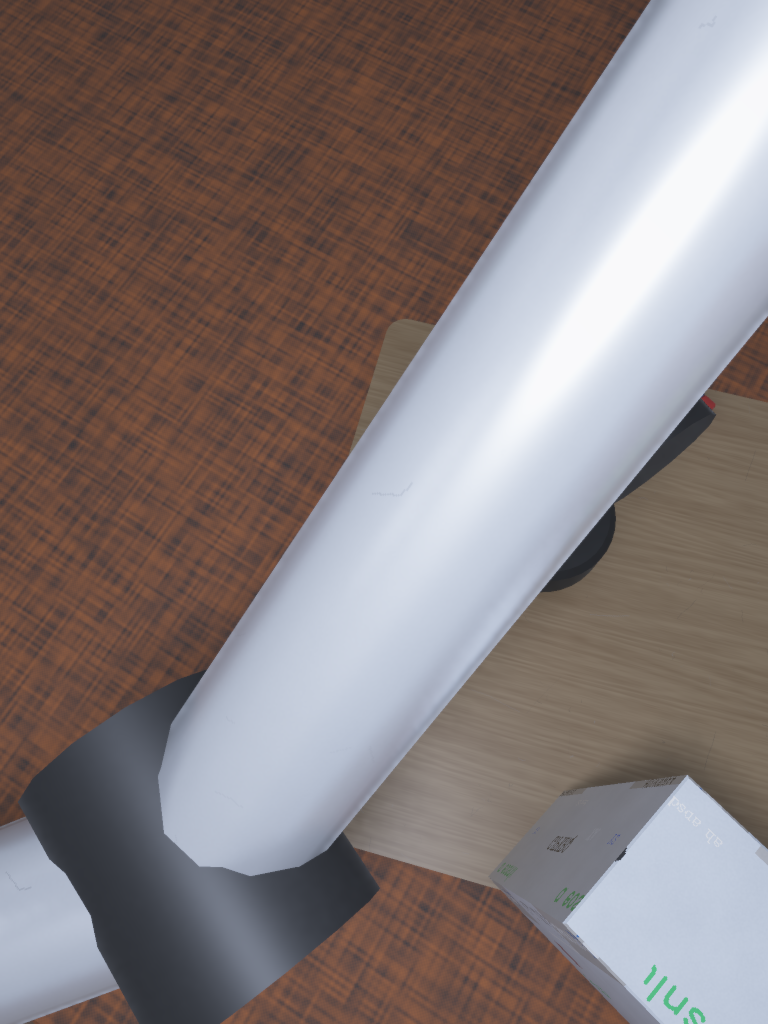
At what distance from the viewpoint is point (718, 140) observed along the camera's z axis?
12.2cm

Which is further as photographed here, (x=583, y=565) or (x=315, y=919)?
(x=583, y=565)

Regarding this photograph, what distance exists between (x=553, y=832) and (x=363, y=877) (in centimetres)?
22.2

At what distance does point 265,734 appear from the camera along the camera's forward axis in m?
0.169

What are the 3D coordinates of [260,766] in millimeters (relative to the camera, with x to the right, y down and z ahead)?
(-24, 50, 171)

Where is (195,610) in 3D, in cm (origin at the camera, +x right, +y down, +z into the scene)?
(-11.0, 5.8, 50.7)

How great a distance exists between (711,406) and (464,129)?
0.269 meters

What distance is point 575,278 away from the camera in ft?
0.434

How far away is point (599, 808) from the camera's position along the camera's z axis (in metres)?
0.353

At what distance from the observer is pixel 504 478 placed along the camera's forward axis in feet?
0.469

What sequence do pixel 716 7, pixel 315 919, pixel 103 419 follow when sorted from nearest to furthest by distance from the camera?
pixel 716 7
pixel 315 919
pixel 103 419

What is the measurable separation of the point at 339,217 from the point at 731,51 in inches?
19.83

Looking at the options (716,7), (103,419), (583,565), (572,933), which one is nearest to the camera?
(716,7)

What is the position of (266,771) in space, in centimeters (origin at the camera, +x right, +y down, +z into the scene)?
(-2.3, 5.1, 17.0)

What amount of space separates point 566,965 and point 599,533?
0.225 metres

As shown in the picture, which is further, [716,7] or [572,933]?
[572,933]

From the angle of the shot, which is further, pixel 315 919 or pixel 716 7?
pixel 315 919

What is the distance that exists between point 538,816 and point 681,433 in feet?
0.787

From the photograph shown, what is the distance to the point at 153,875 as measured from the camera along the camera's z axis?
0.180 m

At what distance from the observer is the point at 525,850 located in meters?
0.423

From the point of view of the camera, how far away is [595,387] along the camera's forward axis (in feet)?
0.446

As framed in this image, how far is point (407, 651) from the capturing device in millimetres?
158

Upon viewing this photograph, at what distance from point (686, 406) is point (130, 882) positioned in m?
0.146
